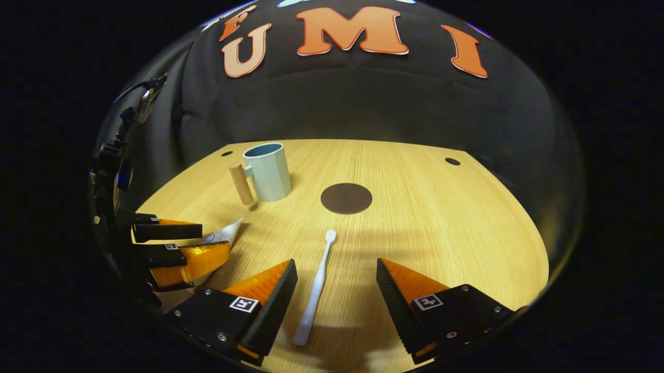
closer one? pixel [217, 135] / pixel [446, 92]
pixel [446, 92]
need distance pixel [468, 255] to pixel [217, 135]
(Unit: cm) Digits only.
106.4
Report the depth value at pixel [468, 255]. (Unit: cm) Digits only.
15.7
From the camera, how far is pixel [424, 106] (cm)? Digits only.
41.0
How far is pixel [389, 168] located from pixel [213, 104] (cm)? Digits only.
91.4
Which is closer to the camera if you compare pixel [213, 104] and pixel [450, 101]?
pixel [450, 101]
